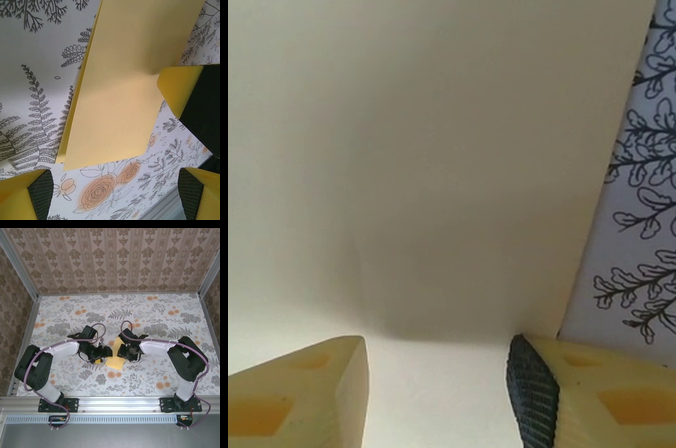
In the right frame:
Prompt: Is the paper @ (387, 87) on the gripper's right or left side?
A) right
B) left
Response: B

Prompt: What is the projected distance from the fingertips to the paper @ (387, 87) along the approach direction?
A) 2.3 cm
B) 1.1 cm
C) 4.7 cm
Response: B

